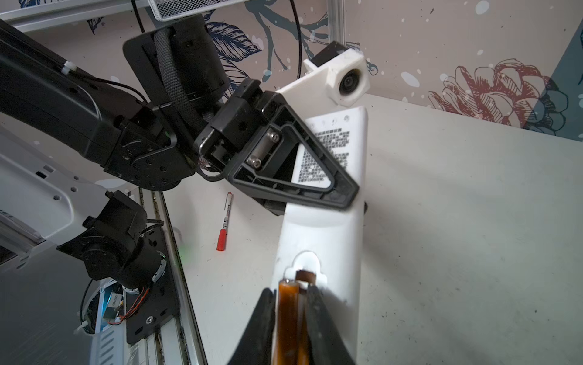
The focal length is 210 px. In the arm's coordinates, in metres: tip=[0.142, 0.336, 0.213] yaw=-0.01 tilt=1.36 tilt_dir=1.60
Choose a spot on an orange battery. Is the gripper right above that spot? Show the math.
Orange battery: pixel (286, 316)
Spot straight below the gripper: (288, 296)
Offset right in the image ≈ 0.000 m
Offset up in the image ≈ -0.009 m
Image right, in the arm's axes = (cos(yaw), sin(yaw)) = (cos(-0.01), sin(-0.01)) = (1.000, -0.010)
Image up, in the arm's axes = (-sin(yaw), cos(yaw)) = (0.010, 1.000)
Move = offset right * image right + offset up * image up = 0.000 * (1.000, -0.010) + (-0.009) * (0.010, 1.000) = (0.000, -0.009) m
Goal = tip + move = (0.142, 0.336) + (0.000, -0.009) = (0.142, 0.327) m
Distance to move = sqrt(0.000^2 + (-0.009)^2) = 0.009 m
Lined up (within 0.02 m)? 0.009 < 0.02, so yes
